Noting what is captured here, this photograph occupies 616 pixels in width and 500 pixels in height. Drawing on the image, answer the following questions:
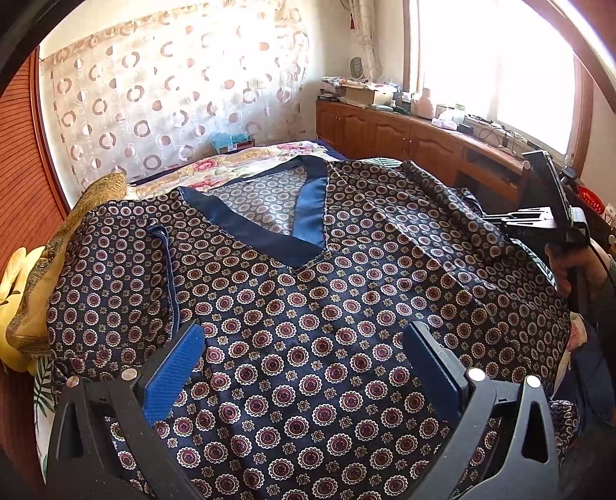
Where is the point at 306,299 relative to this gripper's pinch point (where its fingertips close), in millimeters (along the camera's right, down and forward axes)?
(4, -2, 65)

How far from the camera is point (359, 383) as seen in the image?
0.468 feet

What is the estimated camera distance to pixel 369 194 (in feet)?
1.046

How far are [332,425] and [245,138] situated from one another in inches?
77.59

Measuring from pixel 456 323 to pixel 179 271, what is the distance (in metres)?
0.264

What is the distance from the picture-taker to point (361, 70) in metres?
1.600

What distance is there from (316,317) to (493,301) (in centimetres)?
17.3

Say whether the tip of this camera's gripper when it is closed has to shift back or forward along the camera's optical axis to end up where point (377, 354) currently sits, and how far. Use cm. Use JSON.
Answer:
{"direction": "forward", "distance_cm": 2.7}

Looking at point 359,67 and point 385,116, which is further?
point 359,67

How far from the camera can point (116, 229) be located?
22.3cm

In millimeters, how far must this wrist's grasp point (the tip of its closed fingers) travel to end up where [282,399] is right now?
57

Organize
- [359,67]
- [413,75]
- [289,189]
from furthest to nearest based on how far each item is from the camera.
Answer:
[359,67] → [413,75] → [289,189]

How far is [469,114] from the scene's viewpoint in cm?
109.7

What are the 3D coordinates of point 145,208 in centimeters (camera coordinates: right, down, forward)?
(-21.6, -7.0, 27.2)

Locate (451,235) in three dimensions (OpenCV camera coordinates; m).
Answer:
(0.186, -0.030, 0.255)

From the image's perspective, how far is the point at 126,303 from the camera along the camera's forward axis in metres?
0.179

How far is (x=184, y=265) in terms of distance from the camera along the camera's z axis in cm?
22.3

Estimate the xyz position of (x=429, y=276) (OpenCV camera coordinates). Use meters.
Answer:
(0.121, 0.016, 0.203)

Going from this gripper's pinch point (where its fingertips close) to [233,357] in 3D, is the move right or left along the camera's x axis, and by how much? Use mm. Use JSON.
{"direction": "left", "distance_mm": 49}

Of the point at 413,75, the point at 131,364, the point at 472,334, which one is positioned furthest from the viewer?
the point at 413,75

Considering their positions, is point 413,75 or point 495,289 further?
point 413,75

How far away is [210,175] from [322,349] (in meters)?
1.141

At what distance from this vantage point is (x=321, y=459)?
0.105m

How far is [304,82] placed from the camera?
5.484 ft

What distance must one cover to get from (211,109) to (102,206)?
1.775 m

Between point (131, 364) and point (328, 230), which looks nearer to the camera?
point (131, 364)

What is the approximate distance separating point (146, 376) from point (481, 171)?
4.656 feet
